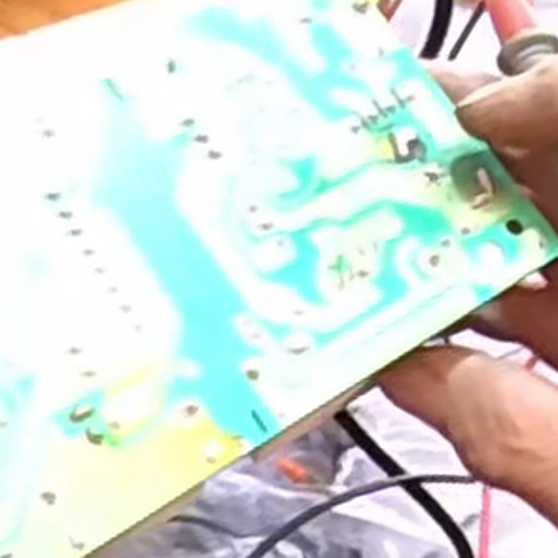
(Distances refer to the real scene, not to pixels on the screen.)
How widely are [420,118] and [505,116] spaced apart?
2.4 cm

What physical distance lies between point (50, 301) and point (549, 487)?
10.6cm

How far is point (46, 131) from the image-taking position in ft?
0.96

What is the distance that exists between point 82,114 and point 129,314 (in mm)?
48

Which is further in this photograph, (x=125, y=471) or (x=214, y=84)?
(x=214, y=84)

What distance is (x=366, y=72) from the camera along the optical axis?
0.31 metres

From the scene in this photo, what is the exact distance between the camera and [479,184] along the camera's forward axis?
30.1 cm

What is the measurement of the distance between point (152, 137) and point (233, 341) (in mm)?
49

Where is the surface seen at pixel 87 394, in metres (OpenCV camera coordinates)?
(-0.038, 0.023, 0.271)

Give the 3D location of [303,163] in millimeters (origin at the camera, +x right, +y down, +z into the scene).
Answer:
(5, -25, 296)

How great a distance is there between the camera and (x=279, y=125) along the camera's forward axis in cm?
29.8

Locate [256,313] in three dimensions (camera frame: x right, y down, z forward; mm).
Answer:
(-5, 7, 282)

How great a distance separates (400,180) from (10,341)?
9.1cm

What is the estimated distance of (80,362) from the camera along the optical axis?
27.4cm

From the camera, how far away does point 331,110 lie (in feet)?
0.99

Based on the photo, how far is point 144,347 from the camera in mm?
277

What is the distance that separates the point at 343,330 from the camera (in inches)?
11.15

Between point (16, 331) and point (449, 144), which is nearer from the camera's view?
point (16, 331)

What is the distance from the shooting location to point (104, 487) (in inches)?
10.44

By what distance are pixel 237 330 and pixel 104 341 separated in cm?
2.7
